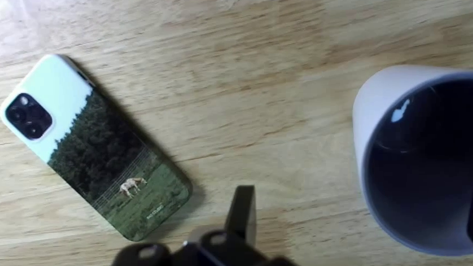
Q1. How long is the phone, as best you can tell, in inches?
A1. 5.9 inches

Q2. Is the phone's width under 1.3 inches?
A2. no

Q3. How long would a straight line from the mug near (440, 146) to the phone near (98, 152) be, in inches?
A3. 10.0 inches

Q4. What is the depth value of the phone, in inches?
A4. 12.1 inches

